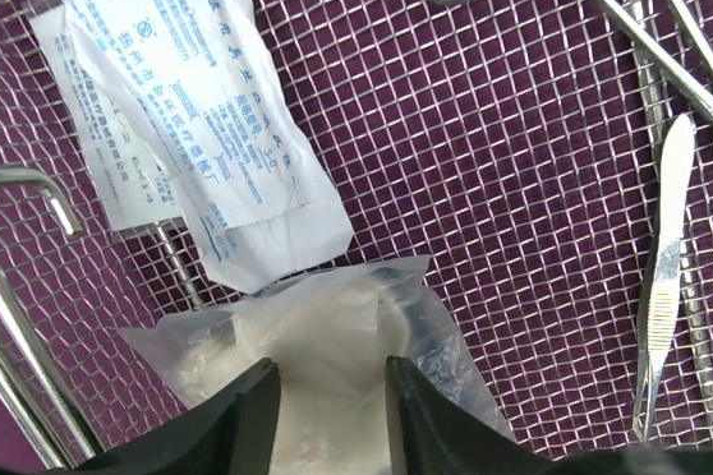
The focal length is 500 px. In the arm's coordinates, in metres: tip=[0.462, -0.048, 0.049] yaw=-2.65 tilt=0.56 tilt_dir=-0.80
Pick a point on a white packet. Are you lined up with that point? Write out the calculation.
White packet: pixel (179, 59)
Spot straight below the gripper: (346, 336)
Offset right in the image ≈ -0.039 m
Offset up in the image ≈ 0.084 m
Image right, in the arm's axes = (cos(yaw), sin(yaw)) = (cos(-2.65), sin(-2.65)) = (-0.882, -0.472)
Image up, in the arm's axes = (-sin(yaw), cos(yaw)) = (0.472, -0.882)
Move = offset right × image right + offset up × image up = -0.039 × (-0.882, -0.472) + 0.084 × (0.472, -0.882) = (0.074, -0.056) m
Goal = tip + move = (0.462, -0.048) + (0.074, -0.056) = (0.536, -0.104) m
Length of the move = √(0.074² + (-0.056)²) = 0.093 m
Lined up (within 0.02 m)? 0.093 ≥ 0.02, so no
